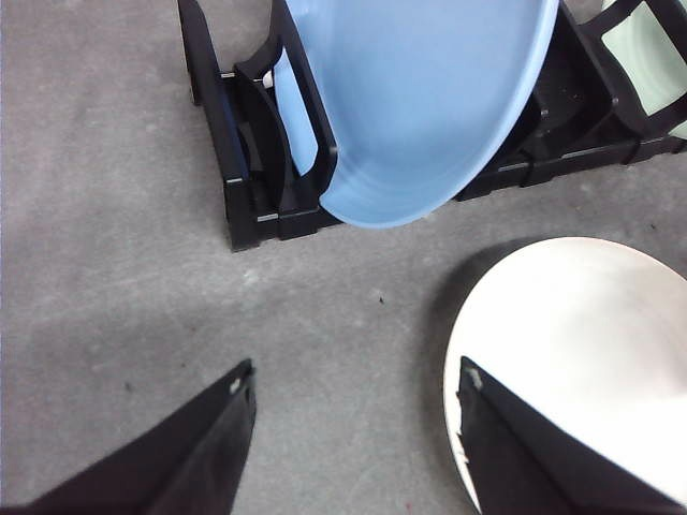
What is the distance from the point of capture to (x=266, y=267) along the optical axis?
29.6 cm

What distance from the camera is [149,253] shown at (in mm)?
284

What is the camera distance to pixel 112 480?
0.243ft

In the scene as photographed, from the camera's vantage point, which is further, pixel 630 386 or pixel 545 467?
pixel 630 386

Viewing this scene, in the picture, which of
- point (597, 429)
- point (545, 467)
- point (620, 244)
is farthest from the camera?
point (620, 244)

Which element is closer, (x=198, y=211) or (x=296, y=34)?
(x=296, y=34)

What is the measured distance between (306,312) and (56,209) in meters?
0.156

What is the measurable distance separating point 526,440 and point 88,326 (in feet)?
0.814

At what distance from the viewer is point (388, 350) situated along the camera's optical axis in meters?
0.292

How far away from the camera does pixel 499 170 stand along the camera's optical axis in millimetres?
330

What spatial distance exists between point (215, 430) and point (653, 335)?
1.056ft

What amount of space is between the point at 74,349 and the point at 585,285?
309 millimetres

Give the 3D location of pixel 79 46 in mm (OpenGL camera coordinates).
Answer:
(-185, 140, -326)

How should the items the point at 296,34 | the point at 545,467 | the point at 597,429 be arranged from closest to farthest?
the point at 545,467 → the point at 296,34 → the point at 597,429

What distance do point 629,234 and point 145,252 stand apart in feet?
1.085

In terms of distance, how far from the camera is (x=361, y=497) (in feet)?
0.851

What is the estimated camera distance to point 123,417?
25.1 cm

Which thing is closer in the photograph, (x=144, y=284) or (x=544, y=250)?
(x=144, y=284)

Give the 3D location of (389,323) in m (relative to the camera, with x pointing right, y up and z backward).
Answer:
(0.019, -0.041, -0.298)

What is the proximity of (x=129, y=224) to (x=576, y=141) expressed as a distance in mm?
290

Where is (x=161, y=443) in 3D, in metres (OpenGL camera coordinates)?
(-0.034, -0.032, -0.085)

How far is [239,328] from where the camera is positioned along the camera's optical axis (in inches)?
10.98

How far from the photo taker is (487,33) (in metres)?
0.200
